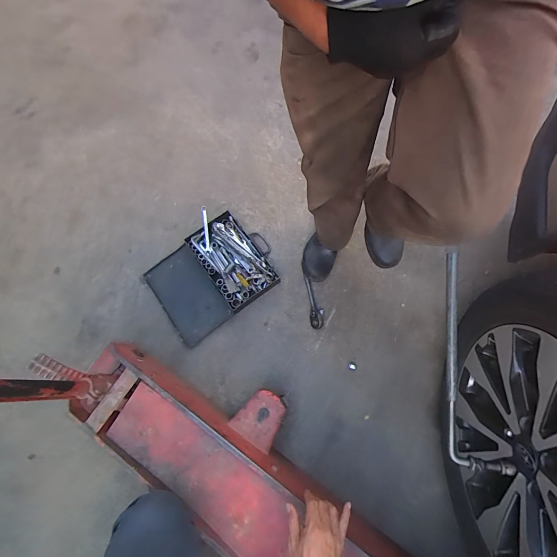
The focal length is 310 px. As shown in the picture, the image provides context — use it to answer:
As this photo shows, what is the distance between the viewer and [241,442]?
2.667 feet

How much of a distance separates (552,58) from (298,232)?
34.20 inches

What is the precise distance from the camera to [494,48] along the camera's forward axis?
0.340m

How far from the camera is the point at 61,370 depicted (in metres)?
0.784

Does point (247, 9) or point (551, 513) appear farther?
point (247, 9)

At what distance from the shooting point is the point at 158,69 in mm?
1405

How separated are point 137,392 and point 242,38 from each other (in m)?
1.614

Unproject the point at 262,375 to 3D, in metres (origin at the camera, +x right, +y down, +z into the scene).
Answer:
(-0.053, 0.326, 1.047)

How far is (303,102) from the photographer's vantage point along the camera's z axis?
0.537m

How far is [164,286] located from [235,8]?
4.498 feet

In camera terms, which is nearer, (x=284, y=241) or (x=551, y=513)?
(x=551, y=513)

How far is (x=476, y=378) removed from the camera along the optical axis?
770mm

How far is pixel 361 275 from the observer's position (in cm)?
112.4

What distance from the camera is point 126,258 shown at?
1.230 meters

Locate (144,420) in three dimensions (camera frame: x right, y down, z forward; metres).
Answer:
(-0.352, 0.371, 0.816)

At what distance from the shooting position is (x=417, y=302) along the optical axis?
3.486ft

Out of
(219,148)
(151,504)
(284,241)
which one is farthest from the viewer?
(219,148)

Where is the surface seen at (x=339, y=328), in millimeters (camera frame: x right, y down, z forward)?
(211, 171, 1070)

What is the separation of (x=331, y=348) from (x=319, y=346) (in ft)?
0.143

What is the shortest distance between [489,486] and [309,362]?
0.539m

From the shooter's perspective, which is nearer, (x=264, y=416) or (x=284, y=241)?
(x=264, y=416)

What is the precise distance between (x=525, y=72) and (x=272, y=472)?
87.1 cm

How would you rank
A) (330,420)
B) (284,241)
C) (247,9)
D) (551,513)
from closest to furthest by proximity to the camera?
(551,513), (330,420), (284,241), (247,9)
